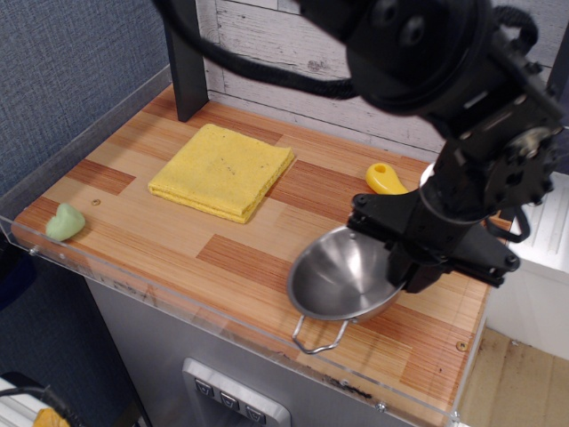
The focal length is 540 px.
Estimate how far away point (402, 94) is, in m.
0.169
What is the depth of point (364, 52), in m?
0.146
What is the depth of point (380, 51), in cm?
14.9
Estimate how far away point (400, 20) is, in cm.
14.6
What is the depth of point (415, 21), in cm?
14.9
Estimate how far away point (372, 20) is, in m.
0.140
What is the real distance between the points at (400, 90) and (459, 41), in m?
0.022
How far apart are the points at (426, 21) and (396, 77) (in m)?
0.022
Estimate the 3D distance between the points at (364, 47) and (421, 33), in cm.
2.0
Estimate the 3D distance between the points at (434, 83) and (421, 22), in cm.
1.9
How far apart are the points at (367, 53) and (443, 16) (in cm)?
2.6
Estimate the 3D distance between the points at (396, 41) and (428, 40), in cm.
1.3
